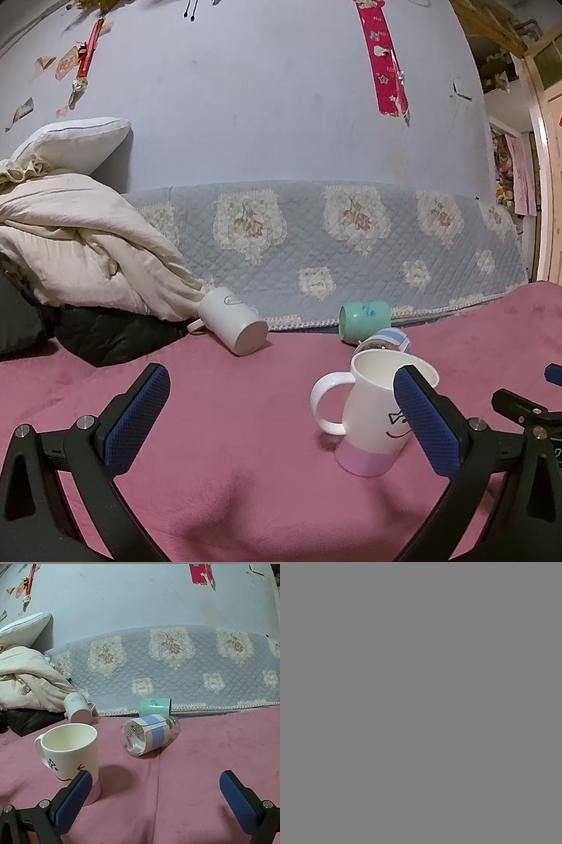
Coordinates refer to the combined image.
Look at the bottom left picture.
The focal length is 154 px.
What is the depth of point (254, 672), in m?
0.55
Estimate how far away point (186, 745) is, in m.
0.34
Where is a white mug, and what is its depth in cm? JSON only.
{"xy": [78, 708], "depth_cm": 40.9}
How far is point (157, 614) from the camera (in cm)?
60.4
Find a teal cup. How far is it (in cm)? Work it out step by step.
Pixel: (155, 706)
Endpoints: (139, 708), (171, 706)
Size in pixels = √((171 − 139)² + (708 − 706)²) = 32 px
True size ≈ 9.4 cm
Depth = focal length × true size ÷ size in pixels = 154 × 9.4 ÷ 32 = 45.2 cm
